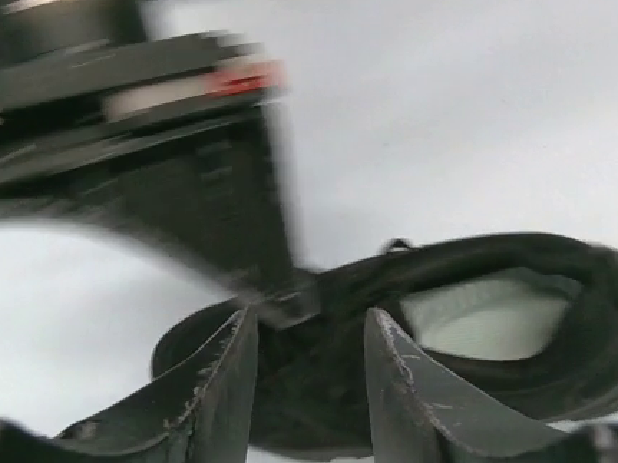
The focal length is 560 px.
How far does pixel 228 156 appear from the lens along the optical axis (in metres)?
0.193

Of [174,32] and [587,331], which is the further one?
[174,32]

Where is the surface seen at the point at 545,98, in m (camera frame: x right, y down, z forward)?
(0.139, -0.078, 0.329)

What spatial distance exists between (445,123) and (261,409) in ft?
0.670

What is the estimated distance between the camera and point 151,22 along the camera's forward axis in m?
0.175

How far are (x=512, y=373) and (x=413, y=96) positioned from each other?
0.208 m

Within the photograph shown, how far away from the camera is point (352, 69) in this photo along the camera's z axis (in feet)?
1.283

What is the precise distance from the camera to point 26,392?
1.483 feet

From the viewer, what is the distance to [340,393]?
254 millimetres

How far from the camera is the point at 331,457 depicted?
0.315 metres

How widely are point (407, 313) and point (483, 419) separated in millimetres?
173

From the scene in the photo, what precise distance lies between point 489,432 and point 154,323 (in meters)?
0.370

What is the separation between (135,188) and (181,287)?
0.239m

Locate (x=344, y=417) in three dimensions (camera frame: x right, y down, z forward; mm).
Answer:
(17, 90, 265)

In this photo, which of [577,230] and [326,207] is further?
[326,207]

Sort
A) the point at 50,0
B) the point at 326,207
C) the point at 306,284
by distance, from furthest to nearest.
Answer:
the point at 326,207
the point at 306,284
the point at 50,0

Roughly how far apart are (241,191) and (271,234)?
0.019m

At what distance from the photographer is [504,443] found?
0.214 ft

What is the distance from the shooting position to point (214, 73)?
0.169 metres

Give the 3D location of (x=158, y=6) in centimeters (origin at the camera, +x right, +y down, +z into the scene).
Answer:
(-13.0, -19.3, 49.3)

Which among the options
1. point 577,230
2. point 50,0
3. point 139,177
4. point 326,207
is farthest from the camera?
point 326,207

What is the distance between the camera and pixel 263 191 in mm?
197

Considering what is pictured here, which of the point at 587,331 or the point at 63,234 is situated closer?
the point at 587,331
